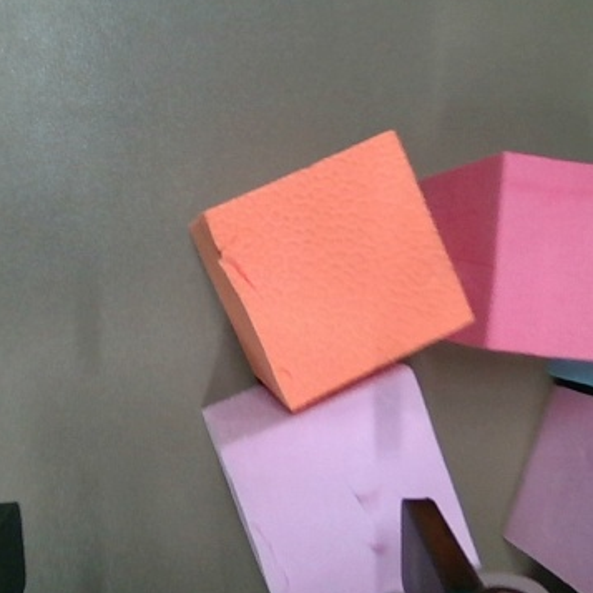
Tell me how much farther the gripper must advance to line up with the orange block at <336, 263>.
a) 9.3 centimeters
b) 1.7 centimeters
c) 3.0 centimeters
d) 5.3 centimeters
b
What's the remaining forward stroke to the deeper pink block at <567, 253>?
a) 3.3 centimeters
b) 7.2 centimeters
a
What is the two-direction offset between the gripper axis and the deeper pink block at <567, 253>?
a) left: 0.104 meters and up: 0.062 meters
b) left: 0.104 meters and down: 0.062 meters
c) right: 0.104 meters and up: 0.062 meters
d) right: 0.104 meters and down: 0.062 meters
c
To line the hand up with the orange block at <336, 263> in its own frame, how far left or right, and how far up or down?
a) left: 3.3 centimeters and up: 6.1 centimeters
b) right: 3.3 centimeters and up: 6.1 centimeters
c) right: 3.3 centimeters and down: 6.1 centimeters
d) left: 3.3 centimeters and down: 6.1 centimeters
b
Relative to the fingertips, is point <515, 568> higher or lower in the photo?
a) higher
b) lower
b
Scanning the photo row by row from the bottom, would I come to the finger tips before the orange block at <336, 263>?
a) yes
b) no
a
